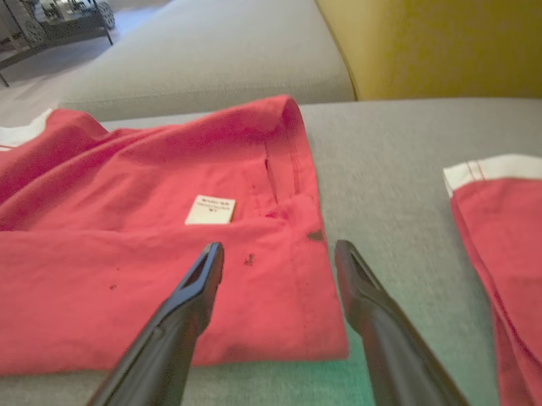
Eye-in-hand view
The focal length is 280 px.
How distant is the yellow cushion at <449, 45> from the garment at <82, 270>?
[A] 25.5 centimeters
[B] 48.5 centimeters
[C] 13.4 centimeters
B
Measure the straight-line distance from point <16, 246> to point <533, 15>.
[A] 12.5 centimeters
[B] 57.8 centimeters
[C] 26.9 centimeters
B
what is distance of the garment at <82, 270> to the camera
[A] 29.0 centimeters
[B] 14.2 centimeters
B
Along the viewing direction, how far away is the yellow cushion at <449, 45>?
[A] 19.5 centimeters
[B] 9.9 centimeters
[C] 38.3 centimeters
C
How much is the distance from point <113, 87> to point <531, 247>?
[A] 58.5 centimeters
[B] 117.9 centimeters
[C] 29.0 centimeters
A
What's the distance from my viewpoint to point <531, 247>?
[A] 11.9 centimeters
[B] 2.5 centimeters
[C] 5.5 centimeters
A
